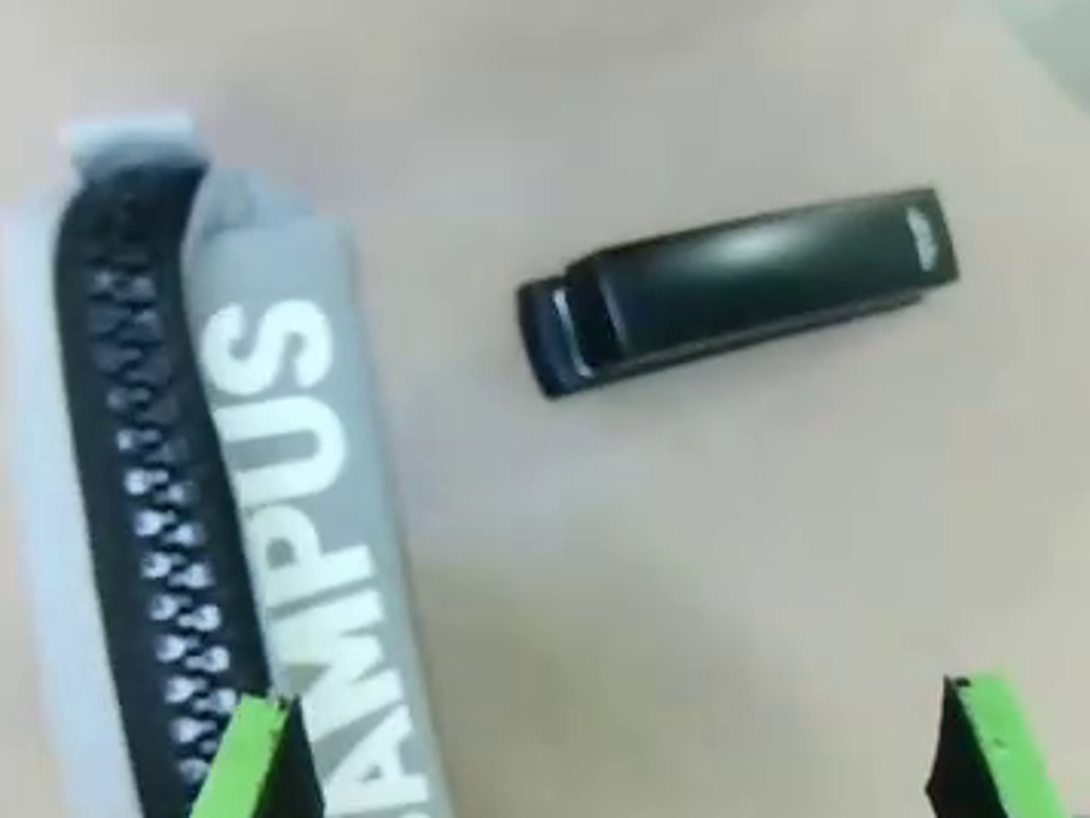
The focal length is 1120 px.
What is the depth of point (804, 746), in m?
0.311
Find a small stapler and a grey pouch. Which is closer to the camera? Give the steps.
Small stapler: at (740, 291), depth ≈ 26.4 cm
Grey pouch: at (239, 563), depth ≈ 20.1 cm
Depths: 20.1 < 26.4
Answer: grey pouch
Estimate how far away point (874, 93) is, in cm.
32.7
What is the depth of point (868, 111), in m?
0.326
